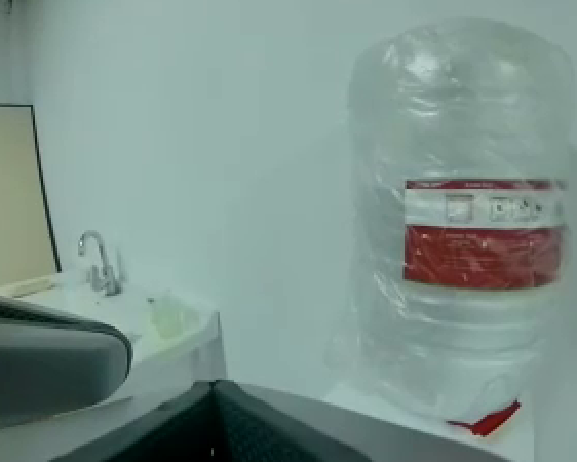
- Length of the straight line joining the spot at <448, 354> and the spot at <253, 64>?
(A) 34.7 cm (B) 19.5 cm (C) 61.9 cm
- C
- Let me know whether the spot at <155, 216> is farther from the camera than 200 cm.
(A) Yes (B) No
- B
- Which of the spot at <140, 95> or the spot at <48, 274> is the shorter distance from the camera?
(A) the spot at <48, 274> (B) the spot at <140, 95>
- B
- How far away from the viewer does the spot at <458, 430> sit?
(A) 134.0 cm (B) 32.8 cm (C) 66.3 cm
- B
